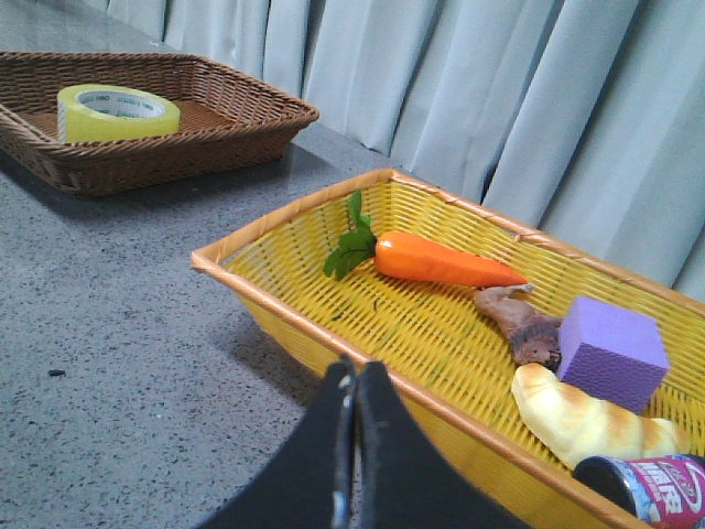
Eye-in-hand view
What's the z-distance of the purple foam cube seen at (611, 353) from the camera? No need to be exact.
Answer:
approximately 0.37 m
Estimate depth: the dark can seen at (650, 485). No need to be exact.
Answer:
approximately 0.28 m
Taking depth into account, what's the distance between the purple foam cube seen at (611, 353) and point (271, 411)? No need to be exact.
Answer:
approximately 0.23 m
So how far away from us is the yellow basket seen at (277, 226) in this picture? No need to be exact.
Answer:
approximately 0.40 m
From this vantage point, how far off is point (491, 30)? No need to be exact.
Answer:
approximately 0.62 m
